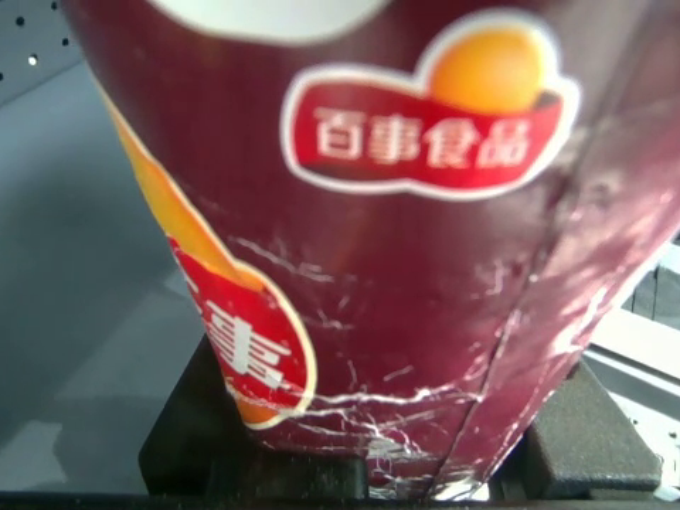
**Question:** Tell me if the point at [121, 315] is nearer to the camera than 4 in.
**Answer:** no

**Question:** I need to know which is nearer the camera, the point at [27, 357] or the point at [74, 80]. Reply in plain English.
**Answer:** Checking the point at [27, 357] against the point at [74, 80], the one with less depth is the point at [27, 357].

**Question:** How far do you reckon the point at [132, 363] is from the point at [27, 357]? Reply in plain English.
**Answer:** The segment joining the point at [132, 363] and the point at [27, 357] has a length of 1.6 in.

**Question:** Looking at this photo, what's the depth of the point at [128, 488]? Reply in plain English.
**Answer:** As far as I can tell, the point at [128, 488] is 6.7 in from the camera.

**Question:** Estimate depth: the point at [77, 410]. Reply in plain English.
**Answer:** The point at [77, 410] appears at a camera distance of 7.1 in.

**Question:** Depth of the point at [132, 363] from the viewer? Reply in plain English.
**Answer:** The point at [132, 363] lies at roughly 7.7 in from the camera.

